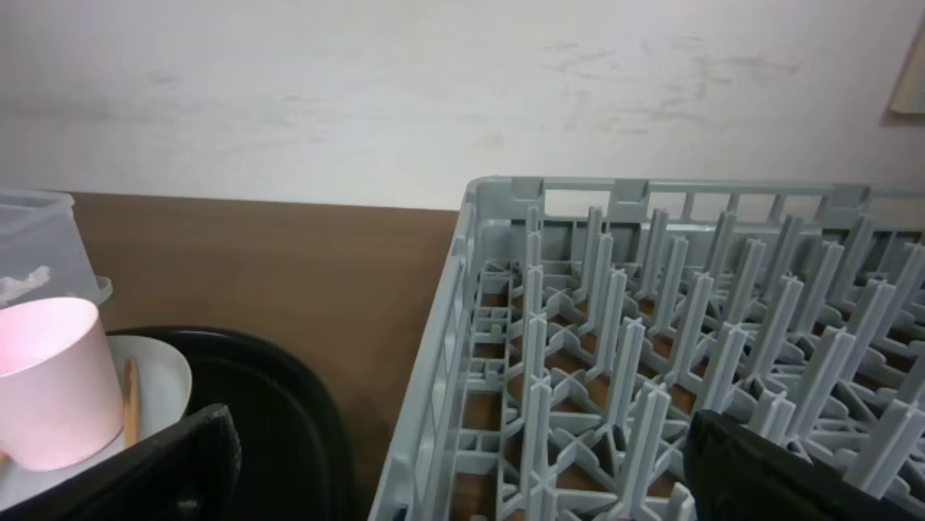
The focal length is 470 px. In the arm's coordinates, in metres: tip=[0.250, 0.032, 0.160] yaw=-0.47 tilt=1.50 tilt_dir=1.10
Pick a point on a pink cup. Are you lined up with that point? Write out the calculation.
Pink cup: pixel (59, 382)
Spot straight below the gripper: below the picture
Offset right in the picture ≈ -0.219 m
Offset up in the picture ≈ 0.122 m
Picture right, in the arm's axes = (cos(yaw), sin(yaw)) = (cos(-0.47), sin(-0.47)) = (0.892, -0.453)
Picture up, in the arm's axes = (-sin(yaw), cos(yaw)) = (0.453, 0.892)
Move = offset right · picture right + offset up · picture up = -0.219 · (0.892, -0.453) + 0.122 · (0.453, 0.892) = (-0.140, 0.208) m
Goal = tip + move = (0.250, 0.032) + (-0.140, 0.208) = (0.110, 0.240) m
Length of the move = √((-0.140)² + 0.208²) = 0.251 m
Lined up (within 0.02 m)? 0.251 ≥ 0.02, so no
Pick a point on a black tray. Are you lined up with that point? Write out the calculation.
Black tray: pixel (252, 377)
Spot straight below the gripper: below the picture
Offset right in the picture ≈ -0.162 m
Offset up in the picture ≈ 0.205 m
Picture right, in the arm's axes = (cos(yaw), sin(yaw)) = (cos(-0.47), sin(-0.47)) = (0.892, -0.453)
Picture up, in the arm's axes = (-sin(yaw), cos(yaw)) = (0.453, 0.892)
Move = offset right · picture right + offset up · picture up = -0.162 · (0.892, -0.453) + 0.205 · (0.453, 0.892) = (-0.052, 0.256) m
Goal = tip + move = (0.250, 0.032) + (-0.052, 0.256) = (0.198, 0.288) m
Length of the move = √((-0.052)² + 0.256²) = 0.261 m
Lined up (within 0.02 m)? 0.261 ≥ 0.02, so no
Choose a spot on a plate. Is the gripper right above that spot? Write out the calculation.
Plate: pixel (165, 377)
Spot straight below the gripper: below the picture
Offset right in the picture ≈ -0.221 m
Offset up in the picture ≈ 0.195 m
Picture right, in the arm's axes = (cos(yaw), sin(yaw)) = (cos(-0.47), sin(-0.47)) = (0.892, -0.453)
Picture up, in the arm's axes = (-sin(yaw), cos(yaw)) = (0.453, 0.892)
Move = offset right · picture right + offset up · picture up = -0.221 · (0.892, -0.453) + 0.195 · (0.453, 0.892) = (-0.109, 0.274) m
Goal = tip + move = (0.250, 0.032) + (-0.109, 0.274) = (0.141, 0.306) m
Length of the move = √((-0.109)² + 0.274²) = 0.295 m
Lined up (within 0.02 m)? 0.295 ≥ 0.02, so no
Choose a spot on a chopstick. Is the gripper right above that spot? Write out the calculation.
Chopstick: pixel (130, 405)
Spot straight below the gripper: below the picture
Offset right in the picture ≈ -0.223 m
Offset up in the picture ≈ 0.159 m
Picture right, in the arm's axes = (cos(yaw), sin(yaw)) = (cos(-0.47), sin(-0.47)) = (0.892, -0.453)
Picture up, in the arm's axes = (-sin(yaw), cos(yaw)) = (0.453, 0.892)
Move = offset right · picture right + offset up · picture up = -0.223 · (0.892, -0.453) + 0.159 · (0.453, 0.892) = (-0.127, 0.243) m
Goal = tip + move = (0.250, 0.032) + (-0.127, 0.243) = (0.123, 0.275) m
Length of the move = √((-0.127)² + 0.243²) = 0.274 m
Lined up (within 0.02 m)? 0.274 ≥ 0.02, so no
